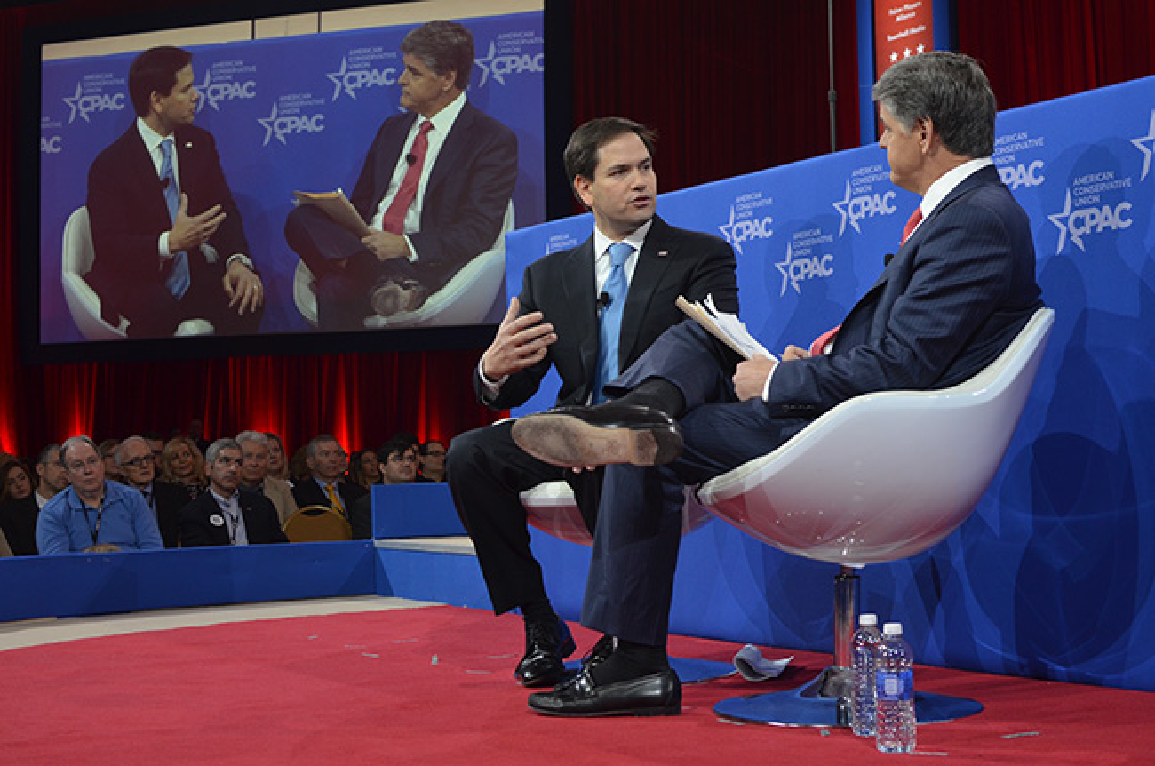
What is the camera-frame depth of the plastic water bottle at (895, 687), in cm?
177.1
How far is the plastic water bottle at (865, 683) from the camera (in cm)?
197.2
